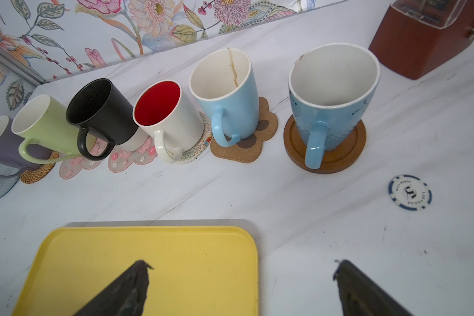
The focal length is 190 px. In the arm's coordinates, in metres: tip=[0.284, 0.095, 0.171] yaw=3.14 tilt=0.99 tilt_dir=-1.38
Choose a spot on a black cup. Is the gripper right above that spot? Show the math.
Black cup: pixel (99, 111)
Where the gripper would land: (275, 271)
Offset right in the picture ≈ -0.233 m
Offset up in the picture ≈ 0.203 m
Picture right, in the arm's axes = (cos(yaw), sin(yaw)) = (cos(3.14), sin(3.14)) = (-1.000, 0.002)
Picture up, in the arm's axes = (-sin(yaw), cos(yaw)) = (-0.002, -1.000)
Move = offset right · picture right + offset up · picture up = -0.233 · (-1.000, 0.002) + 0.203 · (-0.002, -1.000) = (0.233, -0.203) m
New position = tip + move = (0.284, 0.095) + (0.233, -0.203) = (0.517, -0.108) m
Length of the move = √(0.233² + (-0.203)²) = 0.309 m
Lined up (within 0.02 m)? 0.309 ≥ 0.02, so no
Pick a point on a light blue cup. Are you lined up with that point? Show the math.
Light blue cup: pixel (335, 74)
Where the gripper would land: (275, 271)
Offset right in the picture ≈ 0.099 m
Offset up in the picture ≈ 0.188 m
Picture right, in the arm's axes = (cos(yaw), sin(yaw)) = (cos(3.14), sin(3.14)) = (-1.000, 0.002)
Picture up, in the arm's axes = (-sin(yaw), cos(yaw)) = (-0.002, -1.000)
Move = offset right · picture right + offset up · picture up = 0.099 · (-1.000, 0.002) + 0.188 · (-0.002, -1.000) = (-0.099, -0.188) m
New position = tip + move = (0.284, 0.095) + (-0.099, -0.188) = (0.185, -0.093) m
Length of the move = √((-0.099)² + (-0.188)²) = 0.212 m
Lined up (within 0.02 m)? 0.212 ≥ 0.02, so no
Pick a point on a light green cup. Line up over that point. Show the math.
Light green cup: pixel (40, 124)
Where the gripper would land: (275, 271)
Offset right in the picture ≈ -0.371 m
Offset up in the picture ≈ 0.212 m
Picture right, in the arm's axes = (cos(yaw), sin(yaw)) = (cos(3.14), sin(3.14)) = (-1.000, 0.002)
Picture up, in the arm's axes = (-sin(yaw), cos(yaw)) = (-0.002, -1.000)
Move = offset right · picture right + offset up · picture up = -0.371 · (-1.000, 0.002) + 0.212 · (-0.002, -1.000) = (0.371, -0.213) m
New position = tip + move = (0.284, 0.095) + (0.371, -0.213) = (0.655, -0.118) m
Length of the move = √(0.371² + (-0.213)²) = 0.428 m
Already lined up (within 0.02 m)? 0.428 ≥ 0.02, so no
